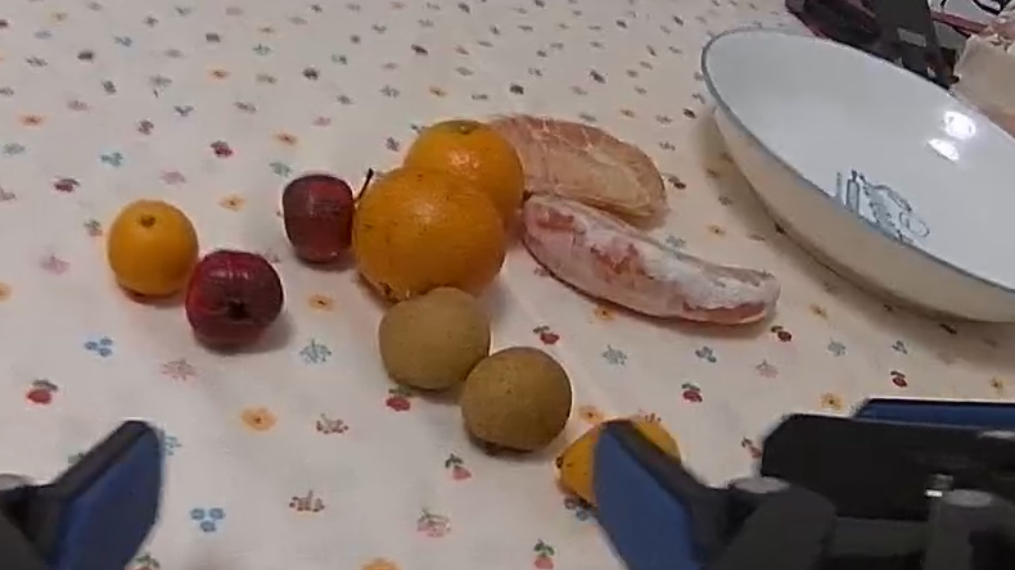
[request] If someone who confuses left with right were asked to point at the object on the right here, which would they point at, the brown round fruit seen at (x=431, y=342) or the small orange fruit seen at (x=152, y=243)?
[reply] The small orange fruit.
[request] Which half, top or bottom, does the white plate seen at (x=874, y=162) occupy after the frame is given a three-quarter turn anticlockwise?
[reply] Bottom.
